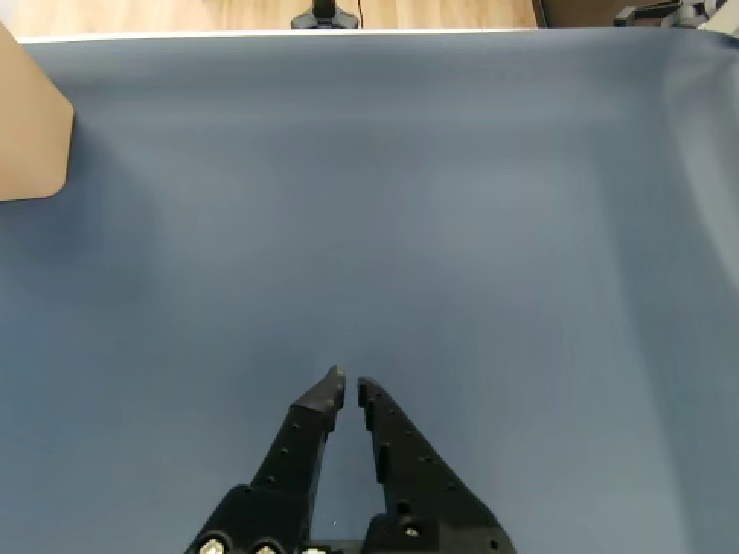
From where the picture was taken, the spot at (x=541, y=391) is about 0.212 meters away.
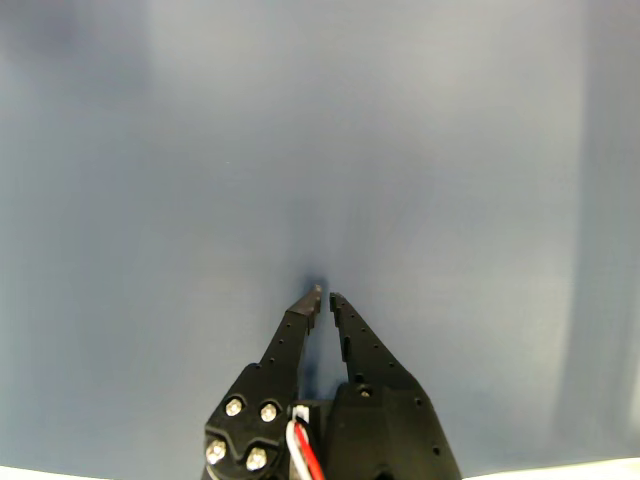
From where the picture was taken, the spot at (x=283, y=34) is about 0.160 meters away.
